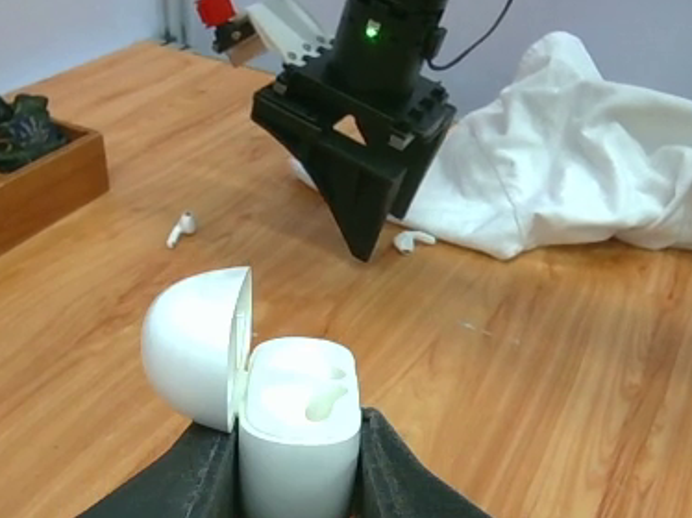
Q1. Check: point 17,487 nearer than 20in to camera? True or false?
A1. true

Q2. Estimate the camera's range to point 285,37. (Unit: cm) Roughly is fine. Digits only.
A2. 47

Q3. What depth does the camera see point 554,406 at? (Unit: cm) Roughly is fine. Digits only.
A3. 40

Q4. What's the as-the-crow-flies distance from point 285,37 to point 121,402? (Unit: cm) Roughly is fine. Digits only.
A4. 25

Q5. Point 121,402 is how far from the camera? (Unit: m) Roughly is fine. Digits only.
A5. 0.38

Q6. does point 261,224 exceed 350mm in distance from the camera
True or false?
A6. true

